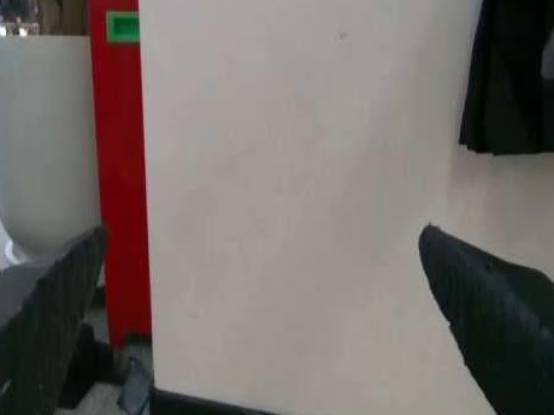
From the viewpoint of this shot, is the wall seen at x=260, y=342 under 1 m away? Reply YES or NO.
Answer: YES
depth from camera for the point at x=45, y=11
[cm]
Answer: roughly 86.7 cm
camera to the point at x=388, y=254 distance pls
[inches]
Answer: roughly 21.7 in
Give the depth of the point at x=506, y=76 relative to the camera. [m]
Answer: roughly 0.454 m
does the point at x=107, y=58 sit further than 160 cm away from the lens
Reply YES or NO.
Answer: NO
